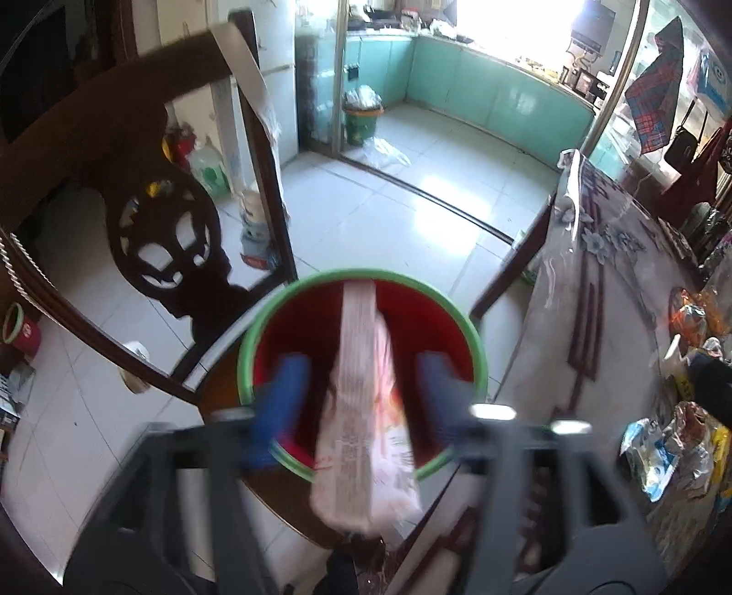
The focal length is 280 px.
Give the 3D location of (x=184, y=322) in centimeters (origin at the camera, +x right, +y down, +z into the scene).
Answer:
(-72.2, 14.3, 95.7)

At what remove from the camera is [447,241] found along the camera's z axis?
129.6 centimetres

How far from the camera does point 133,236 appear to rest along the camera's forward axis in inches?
10.26

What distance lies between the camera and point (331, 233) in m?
1.268

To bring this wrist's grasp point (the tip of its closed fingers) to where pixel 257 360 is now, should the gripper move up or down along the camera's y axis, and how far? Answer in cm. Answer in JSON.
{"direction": "down", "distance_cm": 4.0}

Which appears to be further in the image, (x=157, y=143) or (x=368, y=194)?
(x=368, y=194)

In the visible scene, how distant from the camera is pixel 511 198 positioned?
1577mm

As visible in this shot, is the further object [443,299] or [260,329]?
[443,299]

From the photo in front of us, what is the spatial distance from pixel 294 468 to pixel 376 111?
72.88 inches

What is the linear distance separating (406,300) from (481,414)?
0.870 ft

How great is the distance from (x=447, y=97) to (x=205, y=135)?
6.997ft

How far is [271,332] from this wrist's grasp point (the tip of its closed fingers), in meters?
0.189

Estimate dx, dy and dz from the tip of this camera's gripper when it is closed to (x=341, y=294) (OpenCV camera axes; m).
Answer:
(-0.027, -0.026, 0.211)

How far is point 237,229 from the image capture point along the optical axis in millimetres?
1247

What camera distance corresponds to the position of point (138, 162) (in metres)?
0.223

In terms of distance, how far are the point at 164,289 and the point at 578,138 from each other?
2807 mm

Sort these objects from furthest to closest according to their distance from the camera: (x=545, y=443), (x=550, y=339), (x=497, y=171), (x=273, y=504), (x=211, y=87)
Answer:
(x=497, y=171), (x=273, y=504), (x=211, y=87), (x=550, y=339), (x=545, y=443)

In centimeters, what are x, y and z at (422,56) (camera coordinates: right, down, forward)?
(53.6, -211.5, 189.4)

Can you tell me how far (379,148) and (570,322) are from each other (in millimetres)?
1688

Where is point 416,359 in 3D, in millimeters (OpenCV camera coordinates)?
(75, 105, 390)

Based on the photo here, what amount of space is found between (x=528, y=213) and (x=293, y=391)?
6.037 feet

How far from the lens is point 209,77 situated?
9.23 inches

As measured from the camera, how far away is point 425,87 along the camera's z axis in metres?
2.152

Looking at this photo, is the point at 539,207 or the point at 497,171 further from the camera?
the point at 497,171

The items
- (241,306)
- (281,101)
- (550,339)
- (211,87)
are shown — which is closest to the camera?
(550,339)

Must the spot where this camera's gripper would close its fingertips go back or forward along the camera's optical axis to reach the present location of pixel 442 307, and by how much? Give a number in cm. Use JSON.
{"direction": "forward", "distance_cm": 17.3}

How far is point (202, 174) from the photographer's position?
1243mm
